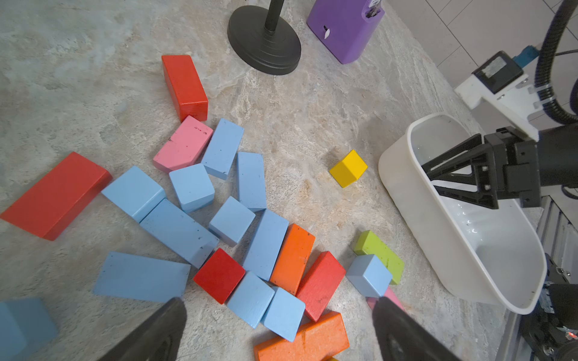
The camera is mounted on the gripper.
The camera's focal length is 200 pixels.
Operator: How far is the blue cube at (x=191, y=182) laterally from where the fingertips are (inches)?
Robot: Left by 3.0 inches.
Operator: how far to strafe and how far to raise or lower to aim at the blue block at (x=133, y=192)
Measure in inches.
Robot: Left by 4.4 inches and up by 0.7 inches.
Operator: Determine the axial distance between the fingertips and the blue block at (x=133, y=192). Measure in inches.
Robot: Approximately 2.9 inches.
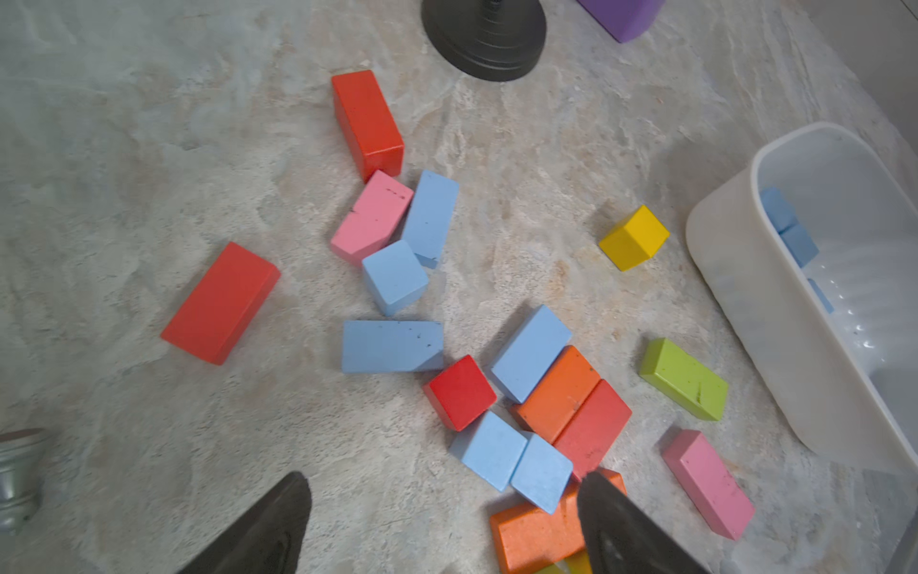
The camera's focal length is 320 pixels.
Operator: How far is the blue cube at (x=489, y=445) laterally from where the fingertips are (inches)?
Robot: Right by 0.9 inches.
Operator: Determine the axial distance between the fingertips and the blue cube at (x=489, y=445). Measure in inches.
Robot: Approximately 2.3 inches.
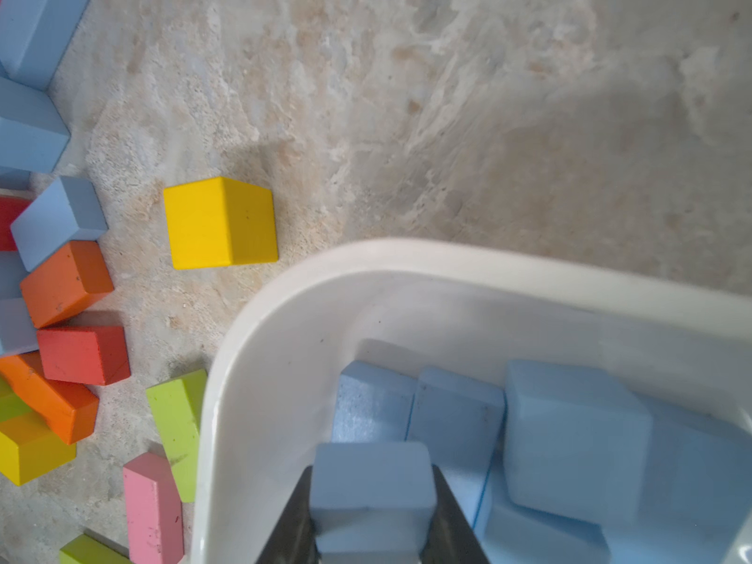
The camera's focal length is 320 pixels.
Operator: How far is the white tub at (x=403, y=304) laterally from where the fingertips are (inches)?
Robot: Right by 0.5 inches.
Operator: Determine the axial distance between the fingertips and the light blue block at (x=459, y=406). Measure in inches.
Robot: Approximately 0.7 inches.
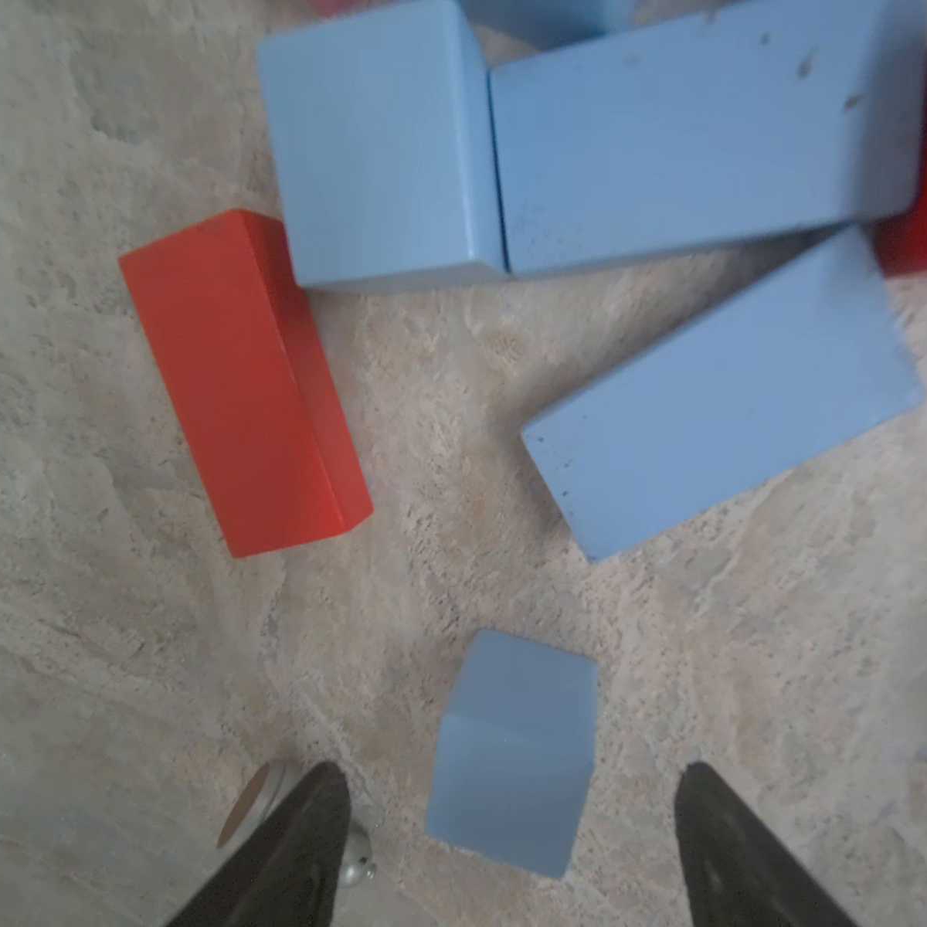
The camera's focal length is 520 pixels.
Operator: How far is the blue block at (x=790, y=368) laterally from where the fingertips are (inches)?
Robot: Right by 1.7 inches.
Operator: Determine the axial distance between the fingertips and the blue block at (x=790, y=368). Measure in inches.
Robot: Approximately 0.8 inches.
